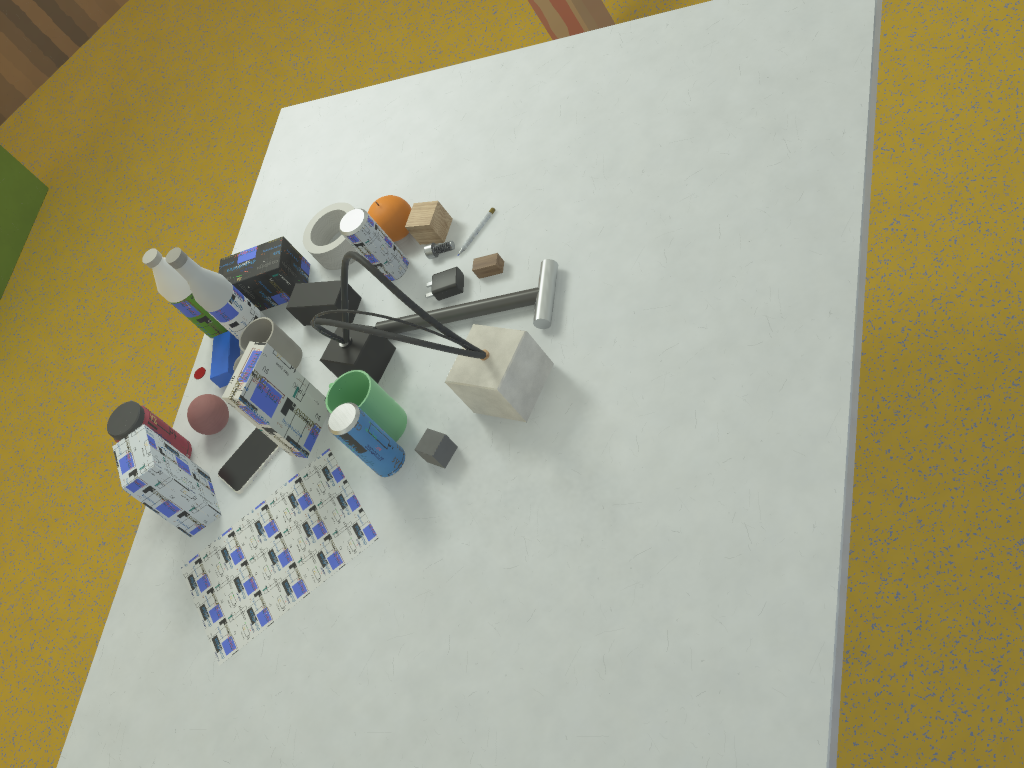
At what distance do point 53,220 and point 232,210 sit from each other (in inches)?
31.38

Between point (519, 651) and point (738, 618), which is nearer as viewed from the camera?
point (738, 618)

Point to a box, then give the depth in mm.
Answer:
(266, 272), 2336 mm

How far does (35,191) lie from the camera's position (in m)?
4.613

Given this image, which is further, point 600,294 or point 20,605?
point 20,605

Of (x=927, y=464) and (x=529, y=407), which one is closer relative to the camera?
(x=529, y=407)

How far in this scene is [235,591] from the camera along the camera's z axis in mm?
2096

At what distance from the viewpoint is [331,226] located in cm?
242.3

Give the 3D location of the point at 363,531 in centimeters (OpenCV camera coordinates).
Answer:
(-21.5, 21.3, 203.9)

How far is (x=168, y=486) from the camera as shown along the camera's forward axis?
2116mm

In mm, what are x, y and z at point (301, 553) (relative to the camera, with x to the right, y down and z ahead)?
(-309, 249, 2074)

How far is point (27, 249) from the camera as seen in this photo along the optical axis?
14.863 ft

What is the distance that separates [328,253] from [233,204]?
6.142 ft

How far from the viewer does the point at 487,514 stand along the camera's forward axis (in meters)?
1.948

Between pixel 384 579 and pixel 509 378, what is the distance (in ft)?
1.087

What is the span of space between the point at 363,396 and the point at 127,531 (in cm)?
167.5

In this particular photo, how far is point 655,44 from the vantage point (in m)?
2.307

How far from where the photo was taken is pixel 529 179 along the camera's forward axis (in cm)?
227.6
